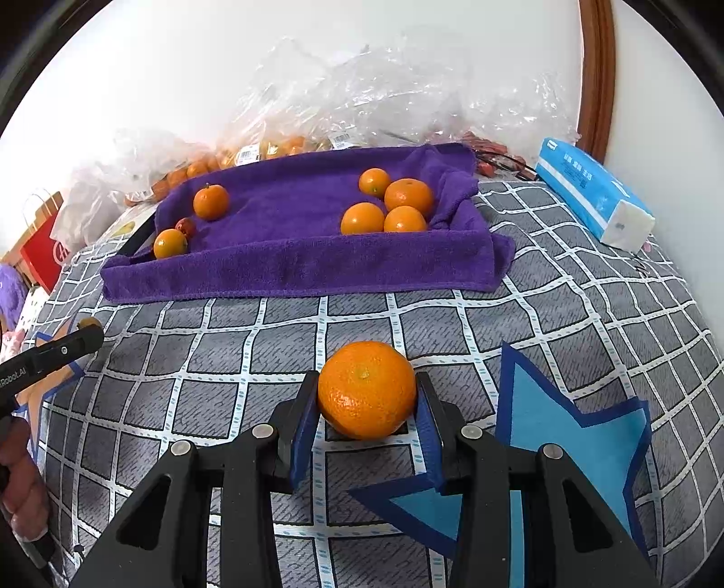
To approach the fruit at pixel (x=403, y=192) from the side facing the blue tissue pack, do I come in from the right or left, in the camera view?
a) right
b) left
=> a)
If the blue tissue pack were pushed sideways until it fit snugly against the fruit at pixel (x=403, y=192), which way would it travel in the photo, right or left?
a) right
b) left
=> b)
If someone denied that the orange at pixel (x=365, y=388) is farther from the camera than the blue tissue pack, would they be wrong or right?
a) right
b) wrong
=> a)
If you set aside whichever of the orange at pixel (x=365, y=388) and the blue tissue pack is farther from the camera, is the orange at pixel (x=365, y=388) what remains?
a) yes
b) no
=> a)
